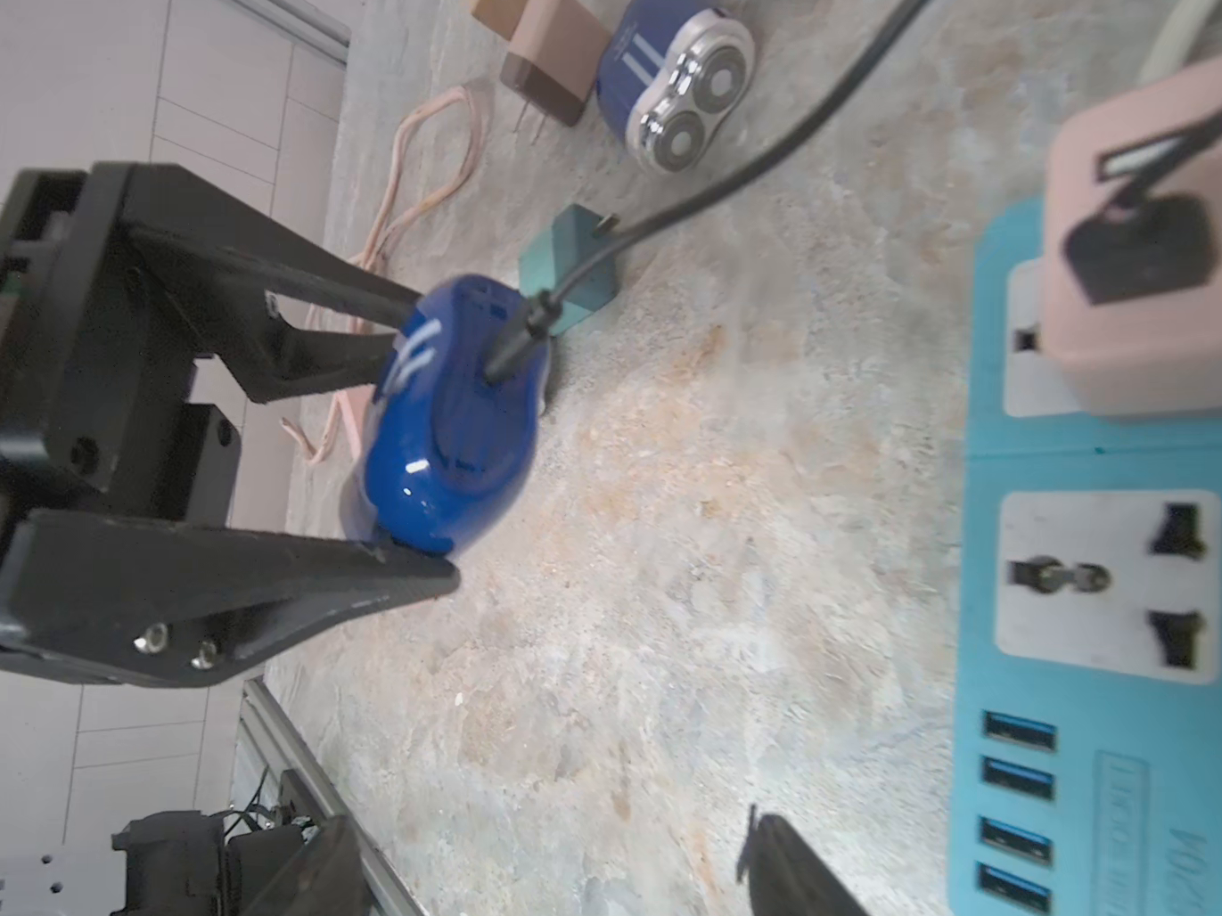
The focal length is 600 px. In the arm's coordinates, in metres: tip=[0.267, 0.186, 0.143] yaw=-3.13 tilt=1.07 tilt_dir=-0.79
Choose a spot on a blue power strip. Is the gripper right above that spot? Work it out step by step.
Blue power strip: pixel (1115, 869)
Spot straight below the gripper: (905, 753)
Gap right in the image ≈ 0.049 m
Gap up in the image ≈ -0.011 m
Image right, in the arm's axes = (cos(yaw), sin(yaw)) = (cos(-3.13), sin(-3.13)) = (-1.000, -0.012)
Image up, in the arm's axes = (-sin(yaw), cos(yaw)) = (0.012, -1.000)
Move = gap right * image right + gap up * image up = 0.049 * (-1.000, -0.012) + (-0.011) * (0.012, -1.000) = (-0.049, 0.010) m
New position = tip + move = (0.267, 0.186) + (-0.049, 0.010) = (0.218, 0.196) m
Length of the move = sqrt((-0.049)^2 + 0.010^2) = 0.050 m
Lined up (within 0.02 m)? 0.050 >= 0.02, so no
